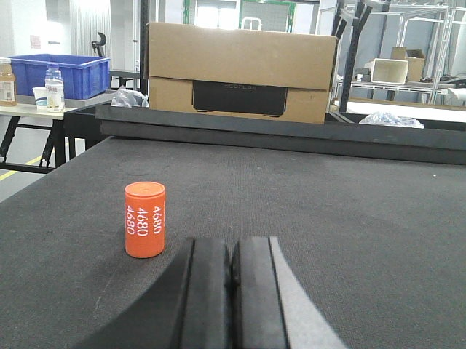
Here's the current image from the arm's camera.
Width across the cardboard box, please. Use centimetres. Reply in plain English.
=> I'd estimate 21.0 cm.
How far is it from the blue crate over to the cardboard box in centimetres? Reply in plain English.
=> About 87.8 cm, straight-line.
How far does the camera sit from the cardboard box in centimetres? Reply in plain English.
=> Approximately 88.6 cm.
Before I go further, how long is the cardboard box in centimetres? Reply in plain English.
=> It comes to about 45.4 cm.
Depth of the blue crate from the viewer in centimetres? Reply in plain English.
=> It's about 148.9 cm away.
